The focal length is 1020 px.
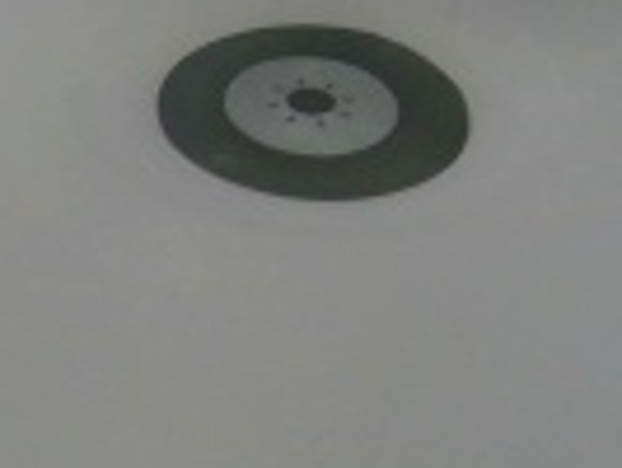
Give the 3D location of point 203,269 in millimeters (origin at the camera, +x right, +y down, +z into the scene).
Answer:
(-6, 2, 57)

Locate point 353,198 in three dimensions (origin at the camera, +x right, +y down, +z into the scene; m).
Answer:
(0.002, -0.002, 0.062)

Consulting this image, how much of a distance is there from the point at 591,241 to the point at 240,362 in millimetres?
22

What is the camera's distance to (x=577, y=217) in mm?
63

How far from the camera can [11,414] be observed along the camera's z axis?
5.0cm

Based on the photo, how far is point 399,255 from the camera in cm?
5.9

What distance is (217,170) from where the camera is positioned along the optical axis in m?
0.06

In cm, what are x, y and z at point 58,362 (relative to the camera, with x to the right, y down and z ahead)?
(-1.3, 0.7, 5.2)

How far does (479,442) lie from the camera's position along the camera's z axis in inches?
2.03

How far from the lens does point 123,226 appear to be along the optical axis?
0.193 feet

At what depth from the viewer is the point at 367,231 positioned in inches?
2.38

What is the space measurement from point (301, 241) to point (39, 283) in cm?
1.5

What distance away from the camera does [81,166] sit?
0.204ft

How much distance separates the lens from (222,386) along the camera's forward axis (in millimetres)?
52
